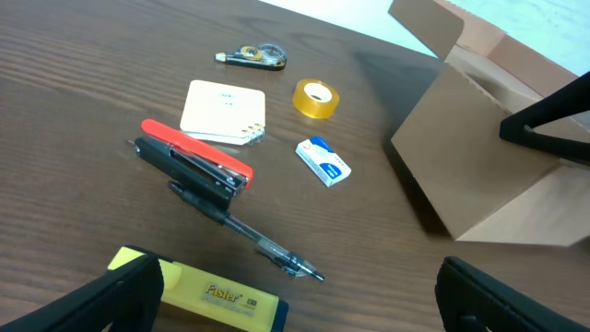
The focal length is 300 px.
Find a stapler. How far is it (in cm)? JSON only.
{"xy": [209, 171], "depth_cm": 24.2}
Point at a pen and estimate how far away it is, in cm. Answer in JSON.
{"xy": [283, 257], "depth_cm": 22.7}
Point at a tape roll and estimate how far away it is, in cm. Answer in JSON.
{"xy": [316, 98], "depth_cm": 35.9}
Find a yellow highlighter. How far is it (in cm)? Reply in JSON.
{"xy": [226, 301], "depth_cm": 19.1}
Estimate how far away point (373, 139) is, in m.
0.371
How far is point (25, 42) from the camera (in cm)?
29.8
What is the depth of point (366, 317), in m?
0.225
